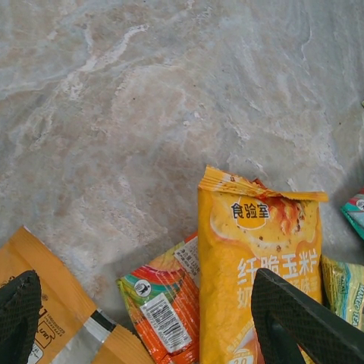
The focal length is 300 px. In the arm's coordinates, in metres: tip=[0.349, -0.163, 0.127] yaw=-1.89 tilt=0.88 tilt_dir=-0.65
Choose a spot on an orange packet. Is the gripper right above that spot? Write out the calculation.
Orange packet: pixel (52, 303)
Where the gripper would land: (83, 286)
Error right in the picture: about -0.020 m
Error up in the picture: about -0.010 m
Picture right, in the arm's axes = (cos(yaw), sin(yaw)) = (cos(-1.89), sin(-1.89)) = (-0.314, -0.949)
Picture up, in the arm's axes = (-sin(yaw), cos(yaw)) = (0.949, -0.314)
Move = error right * picture right + error up * picture up = -0.020 * (-0.314, -0.949) + (-0.010) * (0.949, -0.314) = (-0.003, 0.022) m
Target = tip + move = (0.349, -0.163) + (-0.003, 0.022) = (0.346, -0.141) m
Length of the move = sqrt((-0.003)^2 + 0.022^2) = 0.022 m
Lined up (within 0.02 m)? 0.022 >= 0.02, so no
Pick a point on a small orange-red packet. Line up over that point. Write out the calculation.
Small orange-red packet: pixel (166, 303)
Where the gripper would land: (83, 286)
Error right in the picture: about 0.052 m
Error up in the picture: about -0.010 m
Picture right, in the arm's axes = (cos(yaw), sin(yaw)) = (cos(-1.89), sin(-1.89)) = (-0.314, -0.949)
Picture up, in the arm's axes = (-sin(yaw), cos(yaw)) = (0.949, -0.314)
Move = error right * picture right + error up * picture up = 0.052 * (-0.314, -0.949) + (-0.010) * (0.949, -0.314) = (-0.026, -0.046) m
Target = tip + move = (0.349, -0.163) + (-0.026, -0.046) = (0.323, -0.209) m
Length of the move = sqrt((-0.026)^2 + (-0.046)^2) = 0.053 m
Lined up already (within 0.02 m)? 0.053 >= 0.02, so no
